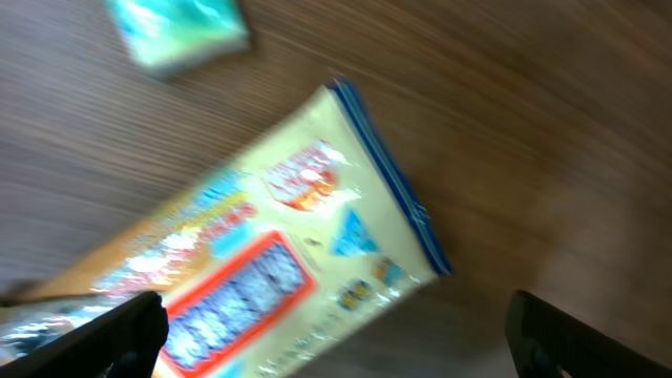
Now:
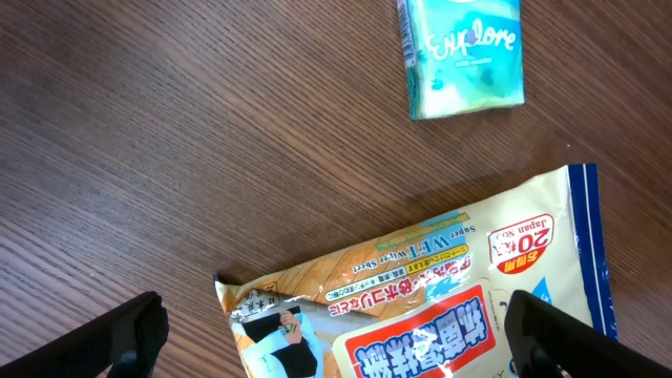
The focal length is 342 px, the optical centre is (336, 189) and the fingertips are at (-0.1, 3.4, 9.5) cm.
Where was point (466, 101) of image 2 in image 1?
[182, 42]
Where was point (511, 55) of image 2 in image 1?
out of view
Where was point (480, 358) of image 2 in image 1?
[305, 303]
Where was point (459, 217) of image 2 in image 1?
[225, 163]
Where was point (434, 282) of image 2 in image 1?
[219, 239]
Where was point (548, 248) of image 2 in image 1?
[338, 173]
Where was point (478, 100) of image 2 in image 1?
[193, 38]
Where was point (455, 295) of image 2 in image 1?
[248, 246]
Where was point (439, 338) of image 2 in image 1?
[245, 295]
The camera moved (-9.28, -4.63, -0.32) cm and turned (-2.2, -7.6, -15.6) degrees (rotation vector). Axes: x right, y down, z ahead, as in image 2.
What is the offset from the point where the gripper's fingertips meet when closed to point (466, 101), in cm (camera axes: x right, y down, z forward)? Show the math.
In image 1: (182, 42)
Lens distortion: small
Corrected for the turn = (182, 42) rotated by (2.2, 7.6, 15.6) degrees = (276, 3)
Parallax in x = 276 - 466 = -190 px
Pixels from centre = 276 - 336 = -60 px
Depth = (focal length * move right - pixels from centre * move ahead) / parallax = (342 * (-9.28) - (-60) * (-0.32)) / (-190) = (-3173.76 - 19.2) / (-190) = -3192.96 / (-190) = 16.8 cm
Right of the camera = (x - centre x) * depth / focal length = (466 - 336) * 16.8 / 342 = 6.4 cm
Down from the camera = (y - centre y) * depth / focal length = (101 - 189) * 16.8 / 342 = -4.3 cm
Offset = (right, down, depth) - fingertips = (6.4, -4.3, 16.8) - (-0.1, 3.4, 9.5) = (6.5, -7.7, 7.3) cm
If I closed now, would that point be between the fingertips? no
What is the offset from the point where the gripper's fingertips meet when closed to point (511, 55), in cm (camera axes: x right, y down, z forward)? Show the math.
In image 1: out of view, so can't triangulate
Estimated depth ≈ 16.1 cm
Right of the camera = (x - centre x) * depth / focal length = (511 - 336) * 16.1 / 342 = 8.2 cm
Down from the camera = (y - centre y) * depth / focal length = (55 - 189) * 16.1 / 342 = -6.3 cm
Offset = (right, down, depth) - fingertips = (8.2, -6.3, 16.1) - (-0.1, 3.4, 9.5) = (8.3, -9.7, 6.6) cm
If I closed now, would that point be between the fingertips? no
